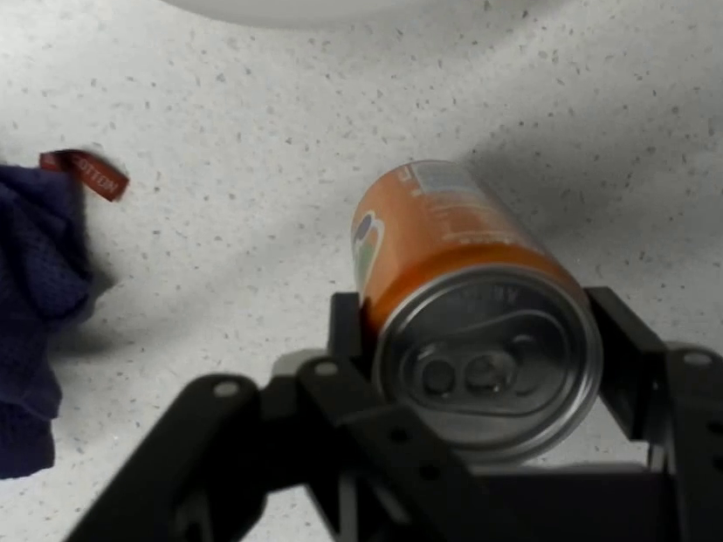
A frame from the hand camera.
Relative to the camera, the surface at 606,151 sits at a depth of 28.1 centimetres.
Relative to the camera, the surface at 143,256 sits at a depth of 29.1 centimetres.
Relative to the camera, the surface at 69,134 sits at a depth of 27.3 centimetres.
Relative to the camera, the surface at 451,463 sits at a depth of 9.1 centimetres.
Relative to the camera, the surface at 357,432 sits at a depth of 9.8 centimetres.
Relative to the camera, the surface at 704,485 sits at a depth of 8.5 centimetres.
